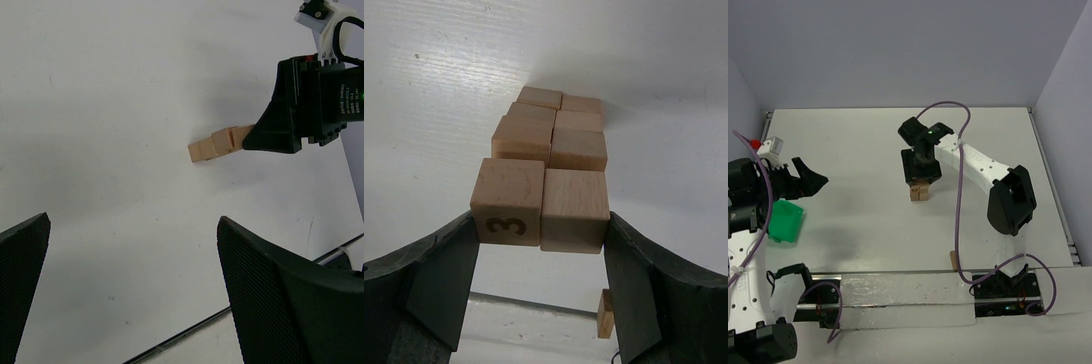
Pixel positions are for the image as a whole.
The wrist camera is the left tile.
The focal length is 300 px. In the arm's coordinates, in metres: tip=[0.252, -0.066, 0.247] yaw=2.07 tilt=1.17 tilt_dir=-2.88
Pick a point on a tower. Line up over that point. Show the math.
Tower: pixel (212, 144)
Where the gripper would land: (39, 237)
Gap right in the image: about 0.227 m
Gap up in the image: about 0.144 m
Image right, in the arm's axes = (cos(yaw), sin(yaw)) = (cos(2.07), sin(2.07)) = (-0.479, 0.878)
Image up, in the arm's axes = (-sin(yaw), cos(yaw)) = (-0.878, -0.479)
Move = gap right * image right + gap up * image up = 0.227 * (-0.479, 0.878) + 0.144 * (-0.878, -0.479) = (-0.235, 0.130) m
Goal = tip + move = (0.252, -0.066) + (-0.235, 0.130) = (0.017, 0.064) m
Distance to move = sqrt((-0.235)^2 + 0.130^2) = 0.269 m
Already lined up (within 0.02 m)? 0.269 >= 0.02, so no
